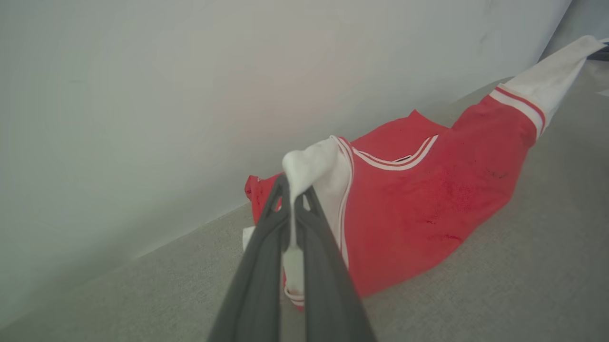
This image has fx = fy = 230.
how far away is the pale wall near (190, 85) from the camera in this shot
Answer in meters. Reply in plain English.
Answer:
The z-distance from the camera to the pale wall near (190, 85) is 0.329 meters.
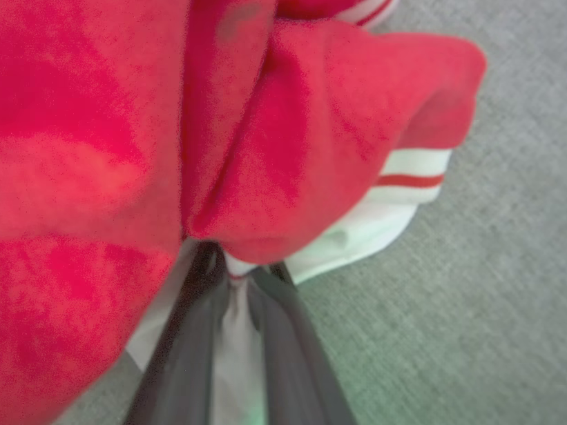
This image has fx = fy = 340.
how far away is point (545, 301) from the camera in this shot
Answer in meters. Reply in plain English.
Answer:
The z-distance from the camera to point (545, 301) is 0.105 meters.
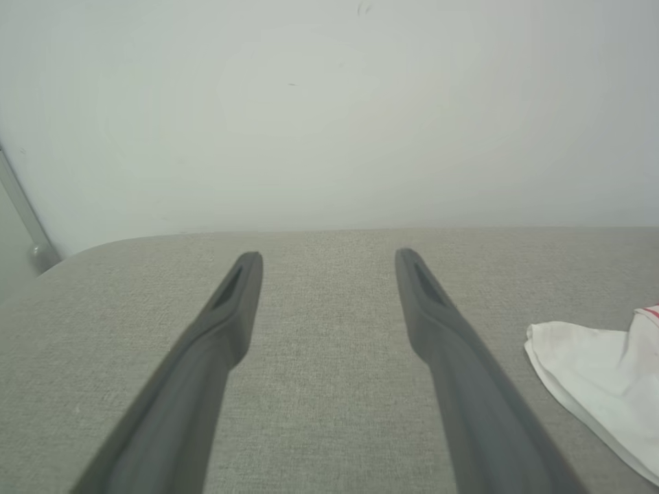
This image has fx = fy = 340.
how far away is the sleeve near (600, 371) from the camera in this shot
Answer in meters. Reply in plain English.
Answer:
The z-distance from the camera to the sleeve near (600, 371) is 0.212 meters.
